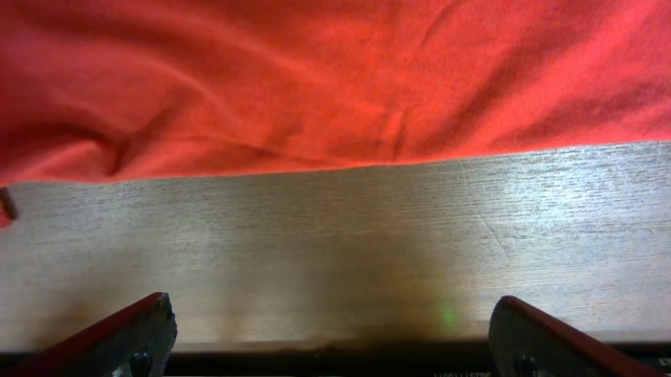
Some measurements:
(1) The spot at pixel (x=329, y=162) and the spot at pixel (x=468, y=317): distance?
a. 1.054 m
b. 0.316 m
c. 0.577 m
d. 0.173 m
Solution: d. 0.173 m
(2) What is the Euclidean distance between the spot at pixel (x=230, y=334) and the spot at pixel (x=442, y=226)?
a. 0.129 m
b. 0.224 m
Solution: b. 0.224 m
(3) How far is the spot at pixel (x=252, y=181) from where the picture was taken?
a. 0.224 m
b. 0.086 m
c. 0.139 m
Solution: a. 0.224 m
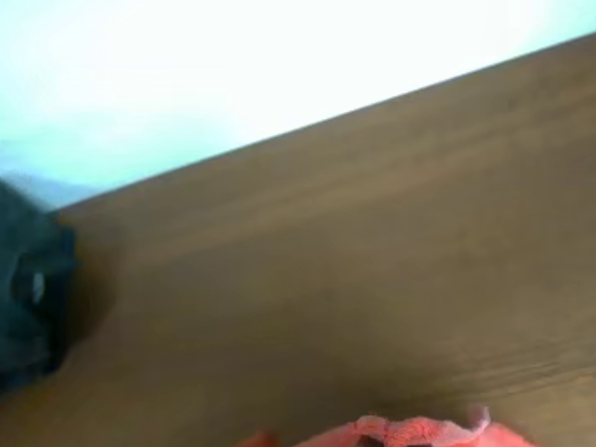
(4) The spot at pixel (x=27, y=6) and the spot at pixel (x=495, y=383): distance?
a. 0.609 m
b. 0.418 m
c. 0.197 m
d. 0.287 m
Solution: a. 0.609 m
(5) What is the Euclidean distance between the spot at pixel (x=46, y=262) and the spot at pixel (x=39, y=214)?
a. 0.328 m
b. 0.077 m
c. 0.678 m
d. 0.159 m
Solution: b. 0.077 m
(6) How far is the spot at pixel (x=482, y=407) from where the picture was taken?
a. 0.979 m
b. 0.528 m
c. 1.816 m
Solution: b. 0.528 m
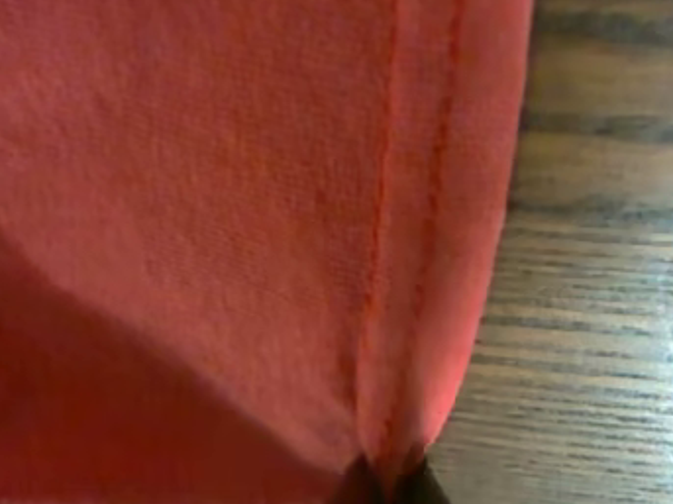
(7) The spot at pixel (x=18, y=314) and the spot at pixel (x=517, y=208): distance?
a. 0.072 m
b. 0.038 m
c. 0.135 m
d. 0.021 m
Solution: a. 0.072 m
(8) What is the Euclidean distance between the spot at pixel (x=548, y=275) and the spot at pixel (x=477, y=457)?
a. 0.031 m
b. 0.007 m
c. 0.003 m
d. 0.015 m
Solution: a. 0.031 m
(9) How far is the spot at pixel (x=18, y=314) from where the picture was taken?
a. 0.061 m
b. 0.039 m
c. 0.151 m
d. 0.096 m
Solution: d. 0.096 m
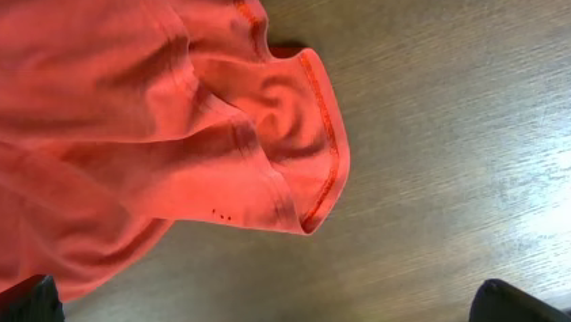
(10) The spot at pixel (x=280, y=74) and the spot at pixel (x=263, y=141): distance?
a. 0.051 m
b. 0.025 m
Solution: a. 0.051 m
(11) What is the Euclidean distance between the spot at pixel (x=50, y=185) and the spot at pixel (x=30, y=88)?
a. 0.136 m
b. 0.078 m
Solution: b. 0.078 m
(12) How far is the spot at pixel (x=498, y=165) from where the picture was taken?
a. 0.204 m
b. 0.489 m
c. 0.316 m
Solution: c. 0.316 m
